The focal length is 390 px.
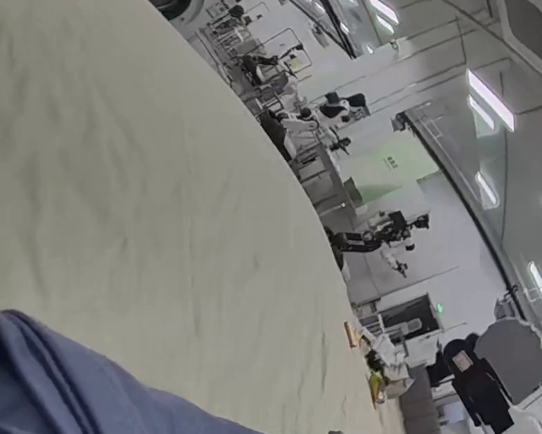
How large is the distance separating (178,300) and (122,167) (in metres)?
0.125

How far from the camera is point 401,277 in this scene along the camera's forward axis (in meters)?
5.349

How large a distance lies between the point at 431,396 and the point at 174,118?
3.864m

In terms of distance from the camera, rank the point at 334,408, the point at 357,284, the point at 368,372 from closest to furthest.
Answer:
the point at 334,408
the point at 368,372
the point at 357,284

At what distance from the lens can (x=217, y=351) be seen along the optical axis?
1.093 ft

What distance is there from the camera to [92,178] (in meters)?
0.274

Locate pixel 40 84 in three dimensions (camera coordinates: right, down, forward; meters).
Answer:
(-0.167, -0.117, 0.268)

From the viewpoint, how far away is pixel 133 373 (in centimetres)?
21.8

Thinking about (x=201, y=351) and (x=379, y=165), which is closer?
(x=201, y=351)

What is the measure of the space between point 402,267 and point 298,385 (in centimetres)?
492.5

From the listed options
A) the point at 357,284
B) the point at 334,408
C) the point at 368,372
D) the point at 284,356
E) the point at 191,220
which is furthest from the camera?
the point at 357,284

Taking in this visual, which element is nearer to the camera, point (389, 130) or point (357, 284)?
point (357, 284)

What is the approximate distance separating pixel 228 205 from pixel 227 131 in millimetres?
281

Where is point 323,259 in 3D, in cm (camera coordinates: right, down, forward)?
(15.7, 11.9, 118.5)

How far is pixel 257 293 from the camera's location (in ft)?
1.621

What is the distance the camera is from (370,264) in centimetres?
548.1

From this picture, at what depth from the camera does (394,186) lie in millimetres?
5791

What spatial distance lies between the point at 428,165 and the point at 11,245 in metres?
6.171

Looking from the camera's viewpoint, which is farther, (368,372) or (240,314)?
(368,372)

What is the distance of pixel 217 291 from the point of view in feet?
1.264

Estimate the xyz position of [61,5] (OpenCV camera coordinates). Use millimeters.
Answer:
(-212, -269, 388)

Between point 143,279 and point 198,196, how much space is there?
186 millimetres

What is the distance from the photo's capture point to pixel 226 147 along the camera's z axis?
2.287 ft
